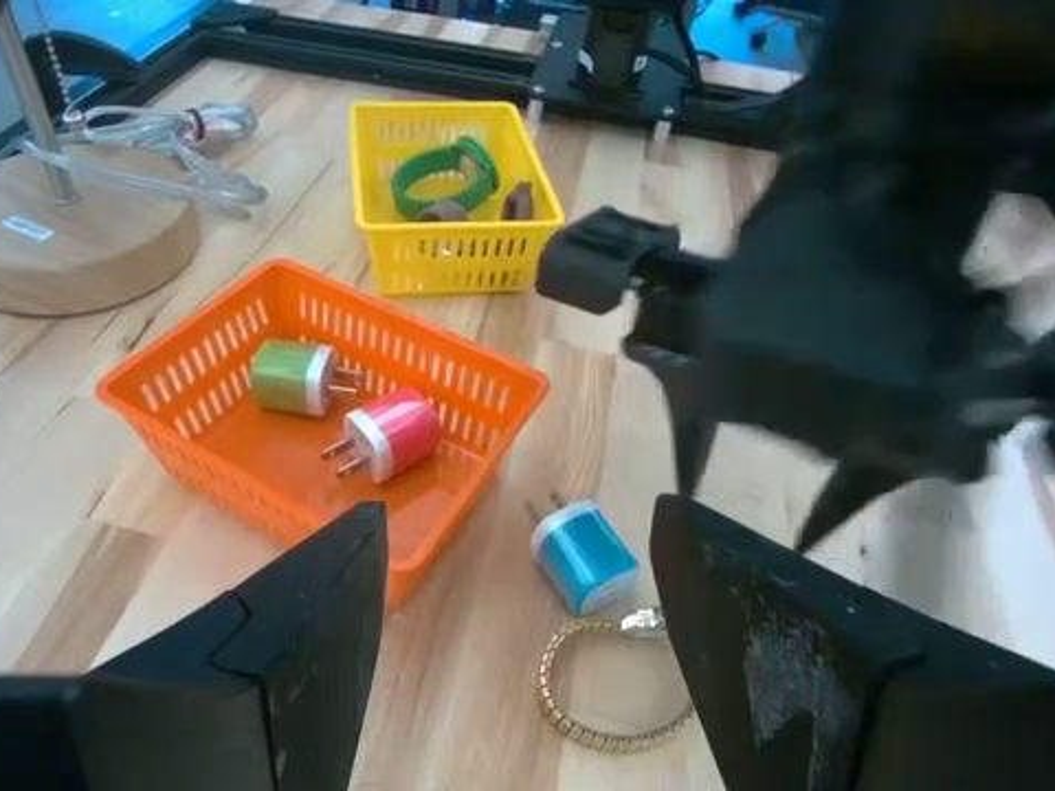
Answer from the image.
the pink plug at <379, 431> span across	33 mm.
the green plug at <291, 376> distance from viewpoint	333 mm.
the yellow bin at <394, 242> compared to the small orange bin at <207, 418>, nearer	The small orange bin.
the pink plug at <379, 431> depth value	308 mm.
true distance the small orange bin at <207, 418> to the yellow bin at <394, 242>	137 mm.
